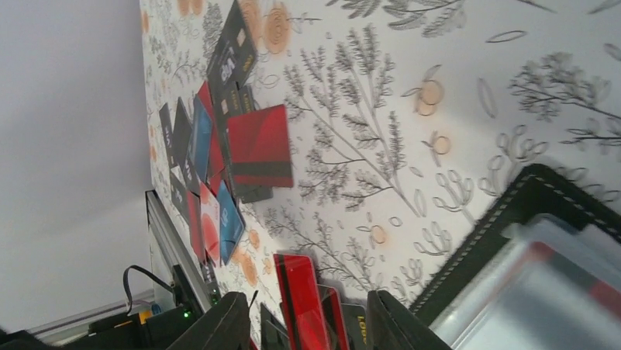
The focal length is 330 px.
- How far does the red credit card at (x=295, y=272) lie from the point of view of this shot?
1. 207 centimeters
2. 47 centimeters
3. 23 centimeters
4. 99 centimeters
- 3
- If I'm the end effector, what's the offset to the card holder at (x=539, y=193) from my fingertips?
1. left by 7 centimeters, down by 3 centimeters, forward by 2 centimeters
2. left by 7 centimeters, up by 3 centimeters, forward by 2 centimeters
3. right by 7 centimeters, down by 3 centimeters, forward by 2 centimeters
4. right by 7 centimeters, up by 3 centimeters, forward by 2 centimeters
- 4
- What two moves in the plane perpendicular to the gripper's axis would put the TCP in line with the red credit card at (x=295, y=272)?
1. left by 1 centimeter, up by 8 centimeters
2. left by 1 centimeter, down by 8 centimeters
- 2
